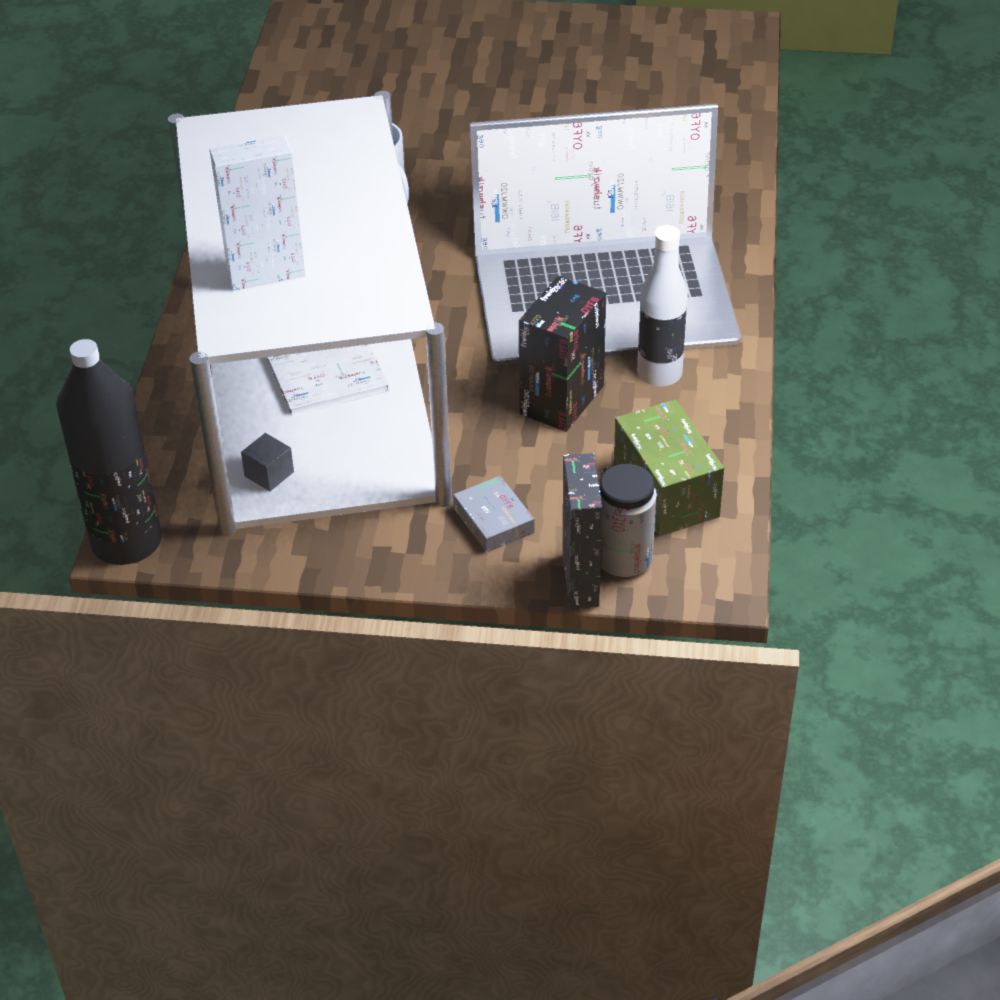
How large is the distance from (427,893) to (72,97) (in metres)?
2.49

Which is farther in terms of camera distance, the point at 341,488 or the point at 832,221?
the point at 832,221

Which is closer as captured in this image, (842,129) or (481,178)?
(481,178)

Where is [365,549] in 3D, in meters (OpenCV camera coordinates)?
(-0.164, 0.060, 2.399)

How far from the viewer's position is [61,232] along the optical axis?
3.88 meters

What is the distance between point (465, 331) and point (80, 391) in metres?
0.64

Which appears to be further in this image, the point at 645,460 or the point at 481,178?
the point at 481,178

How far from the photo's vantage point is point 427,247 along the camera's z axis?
2806 mm

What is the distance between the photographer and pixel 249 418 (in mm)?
2548

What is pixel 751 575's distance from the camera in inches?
92.89

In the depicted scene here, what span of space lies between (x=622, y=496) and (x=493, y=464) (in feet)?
0.91

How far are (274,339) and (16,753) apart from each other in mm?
541

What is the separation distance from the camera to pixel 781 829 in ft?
9.42

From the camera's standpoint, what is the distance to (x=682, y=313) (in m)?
2.52

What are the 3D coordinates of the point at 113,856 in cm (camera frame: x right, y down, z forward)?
(-44.4, 41.0, 226.4)

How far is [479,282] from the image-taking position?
274.3 centimetres

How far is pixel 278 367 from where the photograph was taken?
259.6cm
